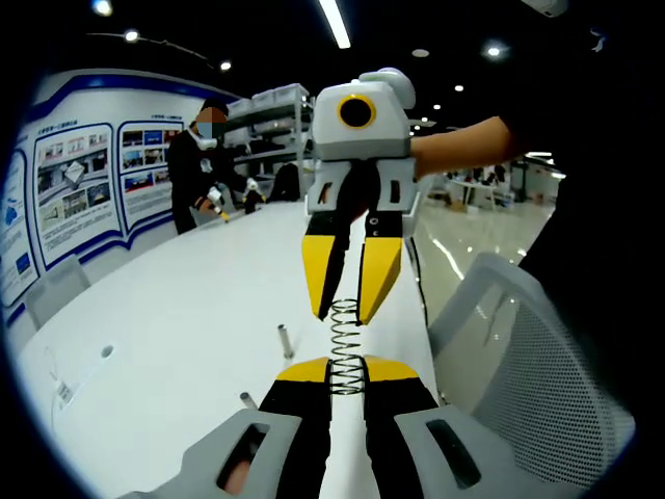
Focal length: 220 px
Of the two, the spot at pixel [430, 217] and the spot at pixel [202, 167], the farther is the spot at pixel [430, 217].
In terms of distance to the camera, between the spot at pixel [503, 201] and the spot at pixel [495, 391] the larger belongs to the spot at pixel [503, 201].
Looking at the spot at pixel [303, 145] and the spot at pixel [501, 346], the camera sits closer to the spot at pixel [501, 346].
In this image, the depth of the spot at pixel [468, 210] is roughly 4.11 meters.
